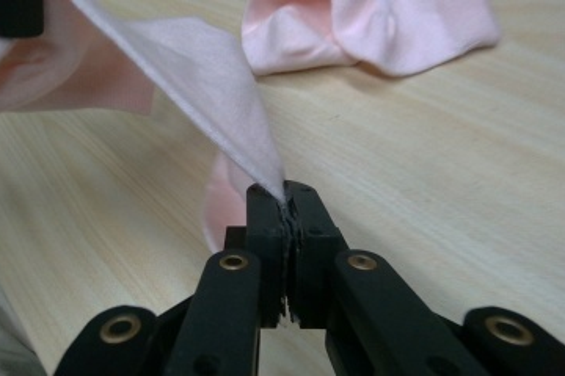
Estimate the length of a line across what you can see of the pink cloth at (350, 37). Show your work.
Physical size ≈ 12.2 cm
Edges: (244, 37), (498, 37)
Size in pixels = 498 − 244 = 254 px
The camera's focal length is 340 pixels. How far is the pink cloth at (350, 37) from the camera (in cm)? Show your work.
Depth = focal length × physical size ÷ size in pixels = 340 × 12.2 ÷ 254 = 16.3 cm
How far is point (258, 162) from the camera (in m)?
0.098
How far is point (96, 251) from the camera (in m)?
0.157
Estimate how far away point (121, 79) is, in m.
0.146
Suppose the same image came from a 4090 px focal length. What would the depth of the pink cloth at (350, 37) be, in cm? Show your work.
Depth = focal length × physical size ÷ size in pixels = 4090 × 12.2 ÷ 254 = 196.4 cm
